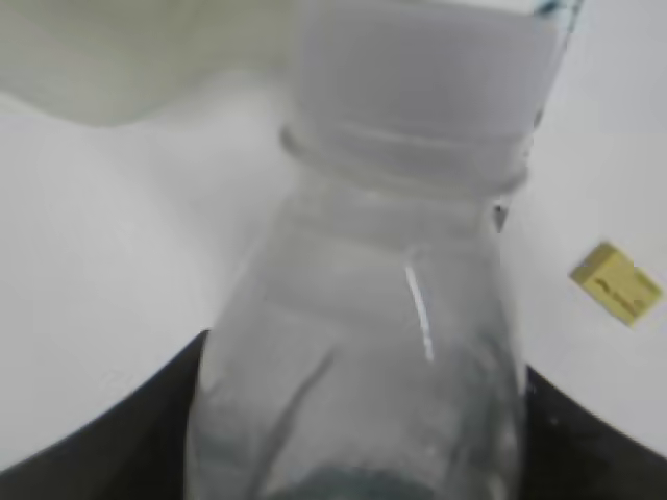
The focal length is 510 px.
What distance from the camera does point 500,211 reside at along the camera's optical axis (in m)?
0.215

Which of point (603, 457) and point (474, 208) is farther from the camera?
point (474, 208)

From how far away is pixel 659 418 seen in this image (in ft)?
0.829

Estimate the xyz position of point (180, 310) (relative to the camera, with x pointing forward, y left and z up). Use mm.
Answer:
(217, 64, -34)

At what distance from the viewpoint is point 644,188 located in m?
0.217

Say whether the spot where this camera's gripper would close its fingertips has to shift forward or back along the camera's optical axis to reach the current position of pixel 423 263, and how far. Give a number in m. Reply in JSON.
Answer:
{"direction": "forward", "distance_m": 0.100}

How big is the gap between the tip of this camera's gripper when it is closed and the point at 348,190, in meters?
0.112

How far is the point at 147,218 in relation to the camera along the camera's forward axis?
204mm

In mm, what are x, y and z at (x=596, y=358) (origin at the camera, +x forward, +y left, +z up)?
(240, -122, -59)

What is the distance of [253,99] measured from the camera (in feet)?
0.635

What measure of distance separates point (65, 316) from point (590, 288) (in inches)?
8.66

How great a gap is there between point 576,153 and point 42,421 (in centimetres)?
25.5

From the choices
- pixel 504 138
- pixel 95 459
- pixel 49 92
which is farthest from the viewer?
pixel 504 138

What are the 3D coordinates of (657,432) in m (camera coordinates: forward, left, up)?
(0.255, -0.160, -0.100)

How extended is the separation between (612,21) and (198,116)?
0.525 feet

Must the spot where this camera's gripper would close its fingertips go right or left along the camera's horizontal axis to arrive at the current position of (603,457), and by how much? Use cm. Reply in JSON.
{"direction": "right", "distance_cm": 3.4}

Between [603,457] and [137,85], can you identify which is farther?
[137,85]

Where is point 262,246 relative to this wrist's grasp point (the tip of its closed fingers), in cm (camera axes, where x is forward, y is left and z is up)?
(9.0, 3.2, 2.9)

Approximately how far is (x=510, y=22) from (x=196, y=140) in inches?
4.98

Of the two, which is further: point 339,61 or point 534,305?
point 534,305

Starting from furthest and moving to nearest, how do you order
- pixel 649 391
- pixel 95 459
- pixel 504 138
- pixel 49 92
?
1. pixel 649 391
2. pixel 504 138
3. pixel 49 92
4. pixel 95 459

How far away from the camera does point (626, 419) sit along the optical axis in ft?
0.825

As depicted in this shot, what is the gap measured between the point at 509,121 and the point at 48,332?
208mm

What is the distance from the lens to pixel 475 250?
0.220 meters

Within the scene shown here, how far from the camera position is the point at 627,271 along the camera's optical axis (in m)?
0.216

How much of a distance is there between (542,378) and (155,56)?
16.4 cm

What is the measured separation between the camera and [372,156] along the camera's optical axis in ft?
0.711
